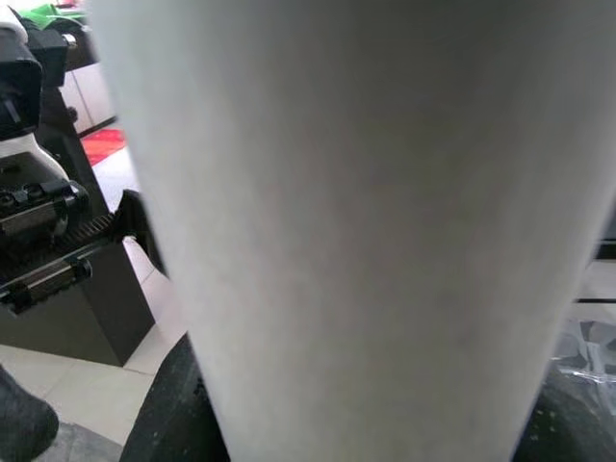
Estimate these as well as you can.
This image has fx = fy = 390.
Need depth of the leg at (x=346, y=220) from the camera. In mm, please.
44mm
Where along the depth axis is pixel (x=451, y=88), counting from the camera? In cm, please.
3.8cm
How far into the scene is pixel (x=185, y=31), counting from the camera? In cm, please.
3.8cm
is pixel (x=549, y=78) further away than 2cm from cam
yes
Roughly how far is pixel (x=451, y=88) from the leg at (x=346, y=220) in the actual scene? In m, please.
0.018m
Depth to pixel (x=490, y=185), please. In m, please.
0.042m
